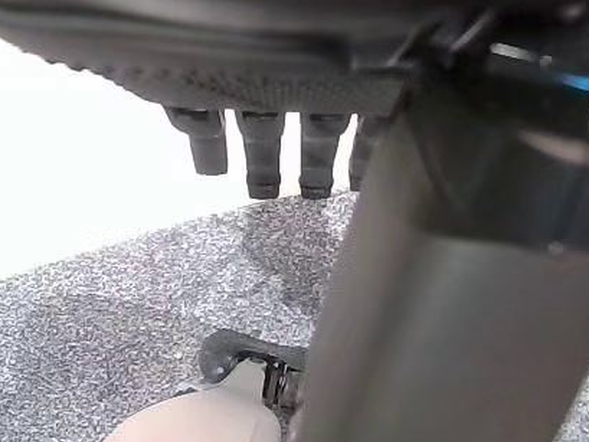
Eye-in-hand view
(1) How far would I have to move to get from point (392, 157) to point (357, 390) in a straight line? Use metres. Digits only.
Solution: 0.043
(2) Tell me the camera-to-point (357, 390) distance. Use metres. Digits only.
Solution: 0.081
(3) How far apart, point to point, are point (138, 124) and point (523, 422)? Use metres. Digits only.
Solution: 0.532
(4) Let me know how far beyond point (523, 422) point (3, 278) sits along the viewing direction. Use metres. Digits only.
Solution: 0.423
